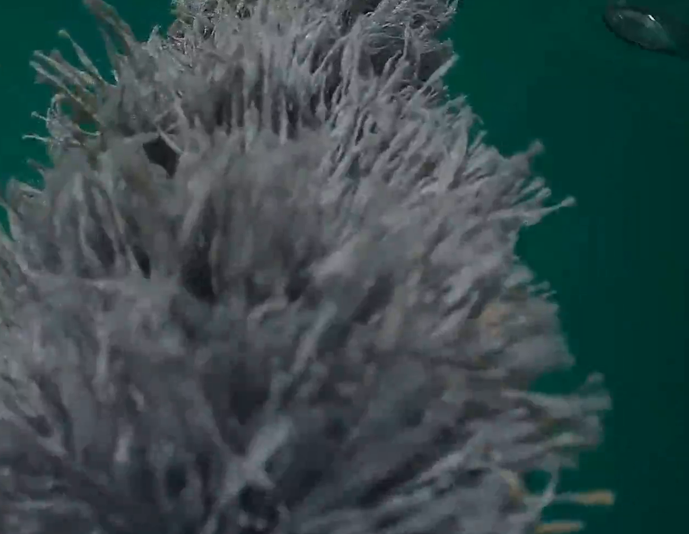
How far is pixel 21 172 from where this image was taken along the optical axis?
0.274m

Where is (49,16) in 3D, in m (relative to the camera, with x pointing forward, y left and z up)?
(0.373, 0.210, 0.194)

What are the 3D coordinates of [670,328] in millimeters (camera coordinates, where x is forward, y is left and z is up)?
(241, -144, -24)

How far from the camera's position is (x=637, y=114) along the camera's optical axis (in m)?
0.331

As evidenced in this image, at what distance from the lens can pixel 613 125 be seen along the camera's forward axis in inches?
12.65

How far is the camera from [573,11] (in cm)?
39.7

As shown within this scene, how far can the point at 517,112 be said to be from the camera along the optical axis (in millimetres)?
321

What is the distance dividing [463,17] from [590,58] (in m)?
0.085

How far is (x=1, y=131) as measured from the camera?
0.295 m

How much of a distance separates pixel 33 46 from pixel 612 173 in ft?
1.217

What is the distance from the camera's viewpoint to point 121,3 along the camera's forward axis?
38.2 cm

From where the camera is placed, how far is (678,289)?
25.5cm

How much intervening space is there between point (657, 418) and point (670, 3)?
283 mm

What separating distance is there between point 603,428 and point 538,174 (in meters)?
0.135

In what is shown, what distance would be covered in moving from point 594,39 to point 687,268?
18.8 cm

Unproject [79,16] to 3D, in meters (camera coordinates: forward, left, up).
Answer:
(0.371, 0.185, 0.188)

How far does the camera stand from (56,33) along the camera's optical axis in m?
0.358
